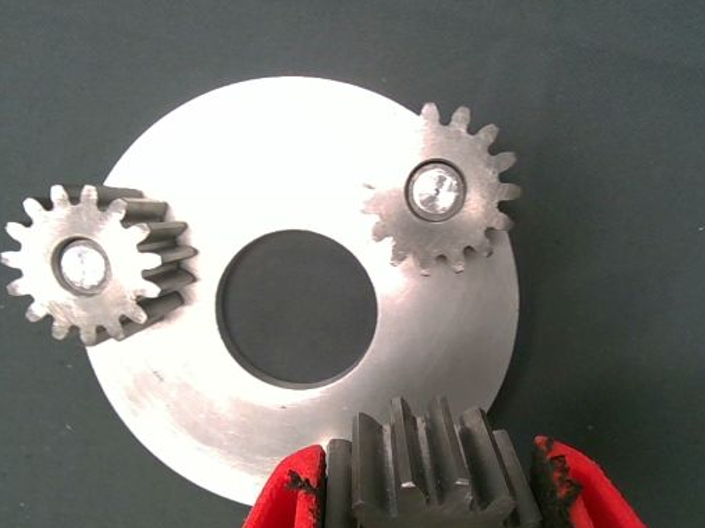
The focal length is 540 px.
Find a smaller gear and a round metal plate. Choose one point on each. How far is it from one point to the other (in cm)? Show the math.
Smaller gear: pixel (99, 259), depth ≈ 13.8 cm
Round metal plate: pixel (262, 156), depth ≈ 15.6 cm
Offset in the image plane ≈ 5.0 cm
Depth offset = 15.6 - 13.8 = 1.8 cm
Straight-line distance = sqrt(offset in the image plane^2 + depth offset^2) = sqrt(5.0^2 + 1.8^2) = 5.3 cm
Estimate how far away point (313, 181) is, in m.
0.157
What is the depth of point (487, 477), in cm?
8.5
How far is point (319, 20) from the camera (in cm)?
15.4
